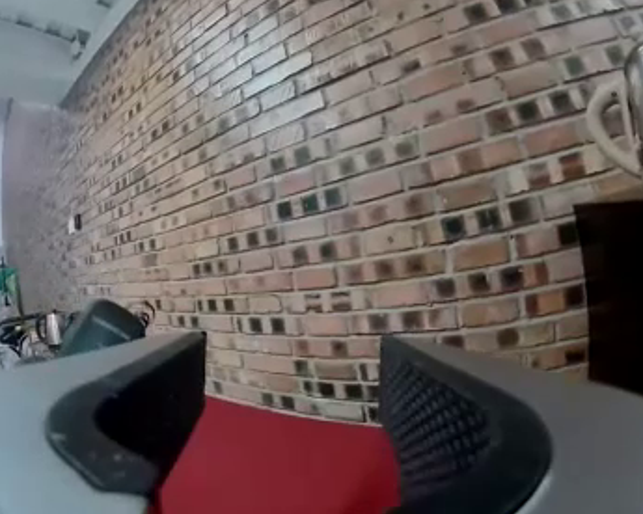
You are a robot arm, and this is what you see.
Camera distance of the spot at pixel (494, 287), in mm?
I'd estimate 527 mm.
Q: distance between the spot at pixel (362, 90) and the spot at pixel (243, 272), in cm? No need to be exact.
Estimated: 57 cm.
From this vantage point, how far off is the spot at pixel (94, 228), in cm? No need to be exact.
About 122 cm from the camera.
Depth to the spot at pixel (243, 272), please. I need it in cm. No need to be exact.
78 cm or so.
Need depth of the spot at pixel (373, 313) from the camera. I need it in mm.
Close to 641 mm.
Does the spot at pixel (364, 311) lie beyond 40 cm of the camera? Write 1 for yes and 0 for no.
1
